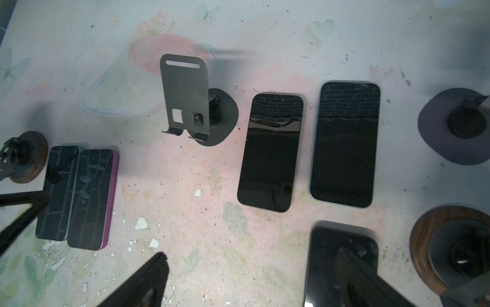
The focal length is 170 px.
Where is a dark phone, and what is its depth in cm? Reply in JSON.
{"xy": [342, 237], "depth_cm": 19.9}
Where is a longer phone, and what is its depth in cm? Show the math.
Position in the image: (345, 143)
Edge pixels: (340, 204), (350, 81)
Apparent size = √((350 - 340)² + (204 - 81)²) = 123 px
Physical size ≈ 14.7 cm
Depth = focal length × physical size / apparent size = 170 × 14.7 / 123 = 20.3 cm
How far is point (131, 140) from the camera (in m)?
0.290
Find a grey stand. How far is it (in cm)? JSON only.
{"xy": [185, 97], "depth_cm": 19.9}
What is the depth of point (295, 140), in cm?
23.1
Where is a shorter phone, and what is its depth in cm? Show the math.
Position in the image: (271, 151)
Edge pixels: (262, 208), (279, 93)
Apparent size = √((279 - 262)² + (208 - 93)²) = 116 px
Physical size ≈ 15.1 cm
Depth = focal length × physical size / apparent size = 170 × 15.1 / 116 = 22.1 cm
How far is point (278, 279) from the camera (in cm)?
21.4
